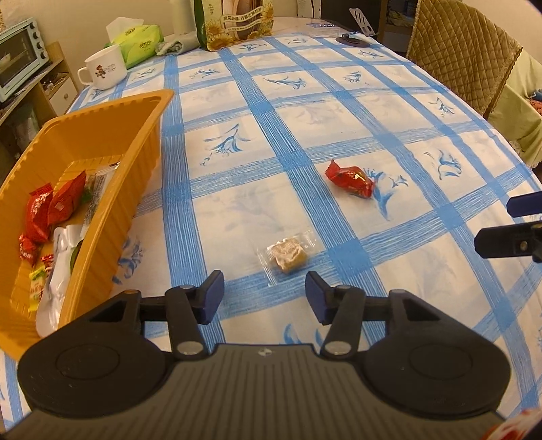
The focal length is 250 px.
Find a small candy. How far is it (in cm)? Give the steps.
Location: (352, 179)
Endpoints: (328, 166), (373, 189)
Size in the image = sqrt((373 - 328)^2 + (189 - 166)^2) = 51 px
Actual size ≈ 4.3 cm
Depth = focal length * actual size / size in the image = 250 * 4.3 / 51 = 21.1 cm
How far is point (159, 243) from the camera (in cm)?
19.5
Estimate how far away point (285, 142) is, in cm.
25.8
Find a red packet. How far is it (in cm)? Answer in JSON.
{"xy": [64, 202], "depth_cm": 19.4}
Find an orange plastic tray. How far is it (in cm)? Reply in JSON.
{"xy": [91, 138], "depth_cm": 25.1}
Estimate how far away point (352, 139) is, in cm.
25.7
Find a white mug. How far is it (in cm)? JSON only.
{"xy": [106, 67], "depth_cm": 37.4}
